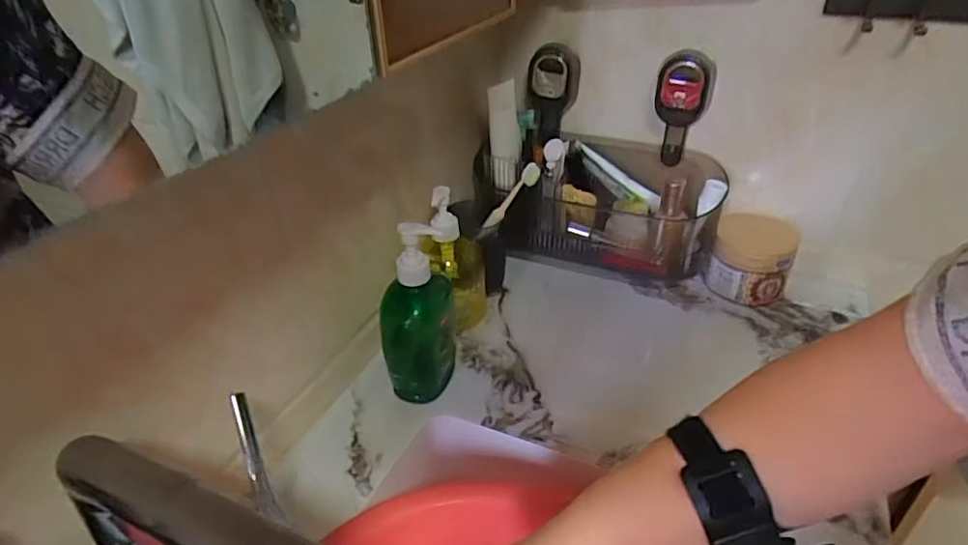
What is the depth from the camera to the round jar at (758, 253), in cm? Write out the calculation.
Edges: (765, 214), (741, 304)
Actual size across the view ≈ 11.5 cm
Size in pixels = √((765 - 741)² + (304 - 214)²) = 93 px
Focal length ≈ 580 px
Distance = focal length × actual size / size in pixels = 580 × 11.5 / 93 = 71.7 cm
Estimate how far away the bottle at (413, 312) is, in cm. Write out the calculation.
Edges: (411, 222), (421, 403)
Actual size across the view ≈ 17.7 cm
Size in pixels = √((421 - 411)² + (403 - 222)²) = 181 px
Distance = focal length × actual size / size in pixels = 580 × 17.7 / 181 = 56.7 cm
